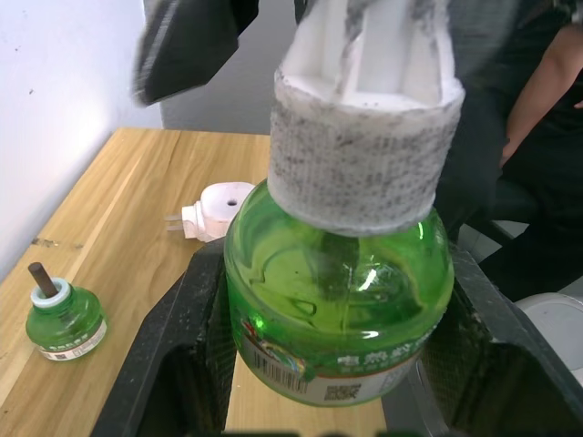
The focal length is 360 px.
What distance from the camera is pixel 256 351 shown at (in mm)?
65

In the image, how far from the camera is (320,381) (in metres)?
0.061

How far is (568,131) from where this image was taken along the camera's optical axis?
0.786 metres

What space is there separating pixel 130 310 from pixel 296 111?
27.1cm

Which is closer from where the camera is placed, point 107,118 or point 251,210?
point 251,210

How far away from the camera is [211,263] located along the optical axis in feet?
0.235

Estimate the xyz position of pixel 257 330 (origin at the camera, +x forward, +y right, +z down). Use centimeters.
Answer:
(6.2, -0.6, 2.0)

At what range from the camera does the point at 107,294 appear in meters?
0.284

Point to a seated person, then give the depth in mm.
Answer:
(537, 137), 813 mm

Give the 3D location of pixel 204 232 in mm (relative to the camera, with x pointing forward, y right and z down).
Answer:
(325, -81, 13)

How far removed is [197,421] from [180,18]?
0.290 feet

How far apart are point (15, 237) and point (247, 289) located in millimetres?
342

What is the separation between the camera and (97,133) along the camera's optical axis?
17.94 inches

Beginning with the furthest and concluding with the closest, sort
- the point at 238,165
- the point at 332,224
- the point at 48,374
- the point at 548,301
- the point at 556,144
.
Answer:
the point at 556,144, the point at 238,165, the point at 548,301, the point at 48,374, the point at 332,224

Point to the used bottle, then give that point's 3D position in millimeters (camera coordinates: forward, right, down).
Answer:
(63,319), at (236, -154, 68)

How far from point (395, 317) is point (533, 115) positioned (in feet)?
3.085

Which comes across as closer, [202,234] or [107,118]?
[202,234]

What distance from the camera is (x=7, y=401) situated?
22.1cm

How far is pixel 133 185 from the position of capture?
1.307 feet
